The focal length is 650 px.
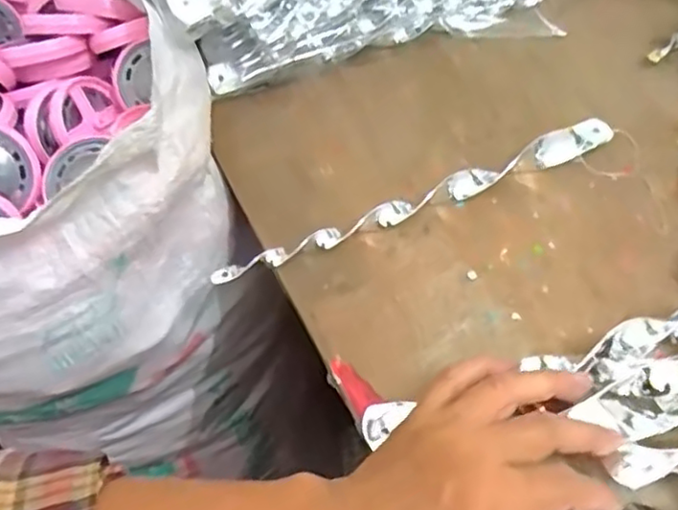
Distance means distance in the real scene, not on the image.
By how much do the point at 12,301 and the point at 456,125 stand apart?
0.333m

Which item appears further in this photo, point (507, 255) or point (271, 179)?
point (271, 179)

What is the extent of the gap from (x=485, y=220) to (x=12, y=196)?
30.8 centimetres

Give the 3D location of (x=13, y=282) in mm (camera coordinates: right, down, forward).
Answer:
(-193, 16, 387)

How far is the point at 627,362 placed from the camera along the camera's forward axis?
348mm

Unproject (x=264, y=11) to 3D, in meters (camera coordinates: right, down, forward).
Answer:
(-0.054, -0.175, 0.471)

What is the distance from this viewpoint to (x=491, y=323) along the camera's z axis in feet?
1.294

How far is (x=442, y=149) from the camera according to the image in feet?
1.619

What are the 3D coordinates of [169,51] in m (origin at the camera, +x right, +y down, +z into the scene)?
(-0.110, -0.132, 0.423)

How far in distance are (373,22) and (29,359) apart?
0.352m

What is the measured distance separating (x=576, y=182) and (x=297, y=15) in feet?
0.760

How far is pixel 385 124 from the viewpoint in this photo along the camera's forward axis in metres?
0.501

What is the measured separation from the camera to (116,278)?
0.420 meters

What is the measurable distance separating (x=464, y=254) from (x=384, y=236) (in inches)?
2.12

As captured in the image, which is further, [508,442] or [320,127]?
[320,127]

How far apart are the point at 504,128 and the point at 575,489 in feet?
0.942

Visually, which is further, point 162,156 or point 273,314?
point 273,314

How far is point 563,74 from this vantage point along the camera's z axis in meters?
0.521

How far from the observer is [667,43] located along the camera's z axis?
20.77 inches

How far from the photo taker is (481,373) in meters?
0.331

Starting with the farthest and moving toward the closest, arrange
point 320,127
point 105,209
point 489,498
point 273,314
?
point 273,314 > point 320,127 > point 105,209 > point 489,498

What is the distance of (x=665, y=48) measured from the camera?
52.3 centimetres

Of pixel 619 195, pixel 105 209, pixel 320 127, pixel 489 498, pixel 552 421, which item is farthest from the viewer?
pixel 320 127
